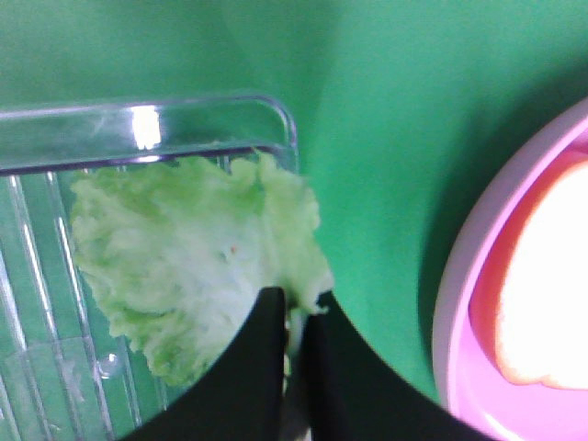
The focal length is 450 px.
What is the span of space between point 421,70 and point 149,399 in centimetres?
16.2

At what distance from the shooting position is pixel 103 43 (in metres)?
0.141

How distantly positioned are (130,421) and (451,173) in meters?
0.159

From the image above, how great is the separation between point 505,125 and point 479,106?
15 mm

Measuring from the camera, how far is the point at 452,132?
0.575 feet

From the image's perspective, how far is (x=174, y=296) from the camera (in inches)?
6.08

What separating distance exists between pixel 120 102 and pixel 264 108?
0.152 ft

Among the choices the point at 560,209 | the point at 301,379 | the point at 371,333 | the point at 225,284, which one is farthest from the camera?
the point at 371,333

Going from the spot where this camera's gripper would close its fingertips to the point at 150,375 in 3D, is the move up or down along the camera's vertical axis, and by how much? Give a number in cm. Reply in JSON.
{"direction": "down", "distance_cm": 3.5}

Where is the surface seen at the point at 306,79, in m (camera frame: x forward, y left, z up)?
(0.158, -0.005, 0.042)

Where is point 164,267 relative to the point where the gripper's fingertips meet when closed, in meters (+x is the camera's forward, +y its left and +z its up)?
(0.029, 0.042, 0.009)

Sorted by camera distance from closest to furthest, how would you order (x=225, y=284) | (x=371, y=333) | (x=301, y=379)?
1. (x=301, y=379)
2. (x=225, y=284)
3. (x=371, y=333)

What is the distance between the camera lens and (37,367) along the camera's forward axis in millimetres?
166

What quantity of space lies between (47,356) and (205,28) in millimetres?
128

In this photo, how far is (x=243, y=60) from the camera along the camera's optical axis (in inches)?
5.96

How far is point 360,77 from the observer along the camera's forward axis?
0.530 ft

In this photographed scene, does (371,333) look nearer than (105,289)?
No

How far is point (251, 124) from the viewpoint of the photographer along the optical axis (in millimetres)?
156

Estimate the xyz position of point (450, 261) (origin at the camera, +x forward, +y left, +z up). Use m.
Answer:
(0.171, -0.060, -0.023)

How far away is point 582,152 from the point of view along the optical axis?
167 millimetres

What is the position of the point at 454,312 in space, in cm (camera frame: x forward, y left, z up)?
(15.9, -5.6, -3.9)

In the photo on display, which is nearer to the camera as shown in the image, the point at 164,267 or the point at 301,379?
the point at 301,379

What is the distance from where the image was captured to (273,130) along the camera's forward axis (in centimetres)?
15.9

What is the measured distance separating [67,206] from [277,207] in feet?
0.282

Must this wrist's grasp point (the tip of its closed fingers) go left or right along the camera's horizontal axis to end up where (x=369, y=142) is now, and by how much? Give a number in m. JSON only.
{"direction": "right", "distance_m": 0.029}

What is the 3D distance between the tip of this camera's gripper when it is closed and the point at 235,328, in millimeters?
39

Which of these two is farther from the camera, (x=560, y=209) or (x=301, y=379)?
(x=560, y=209)
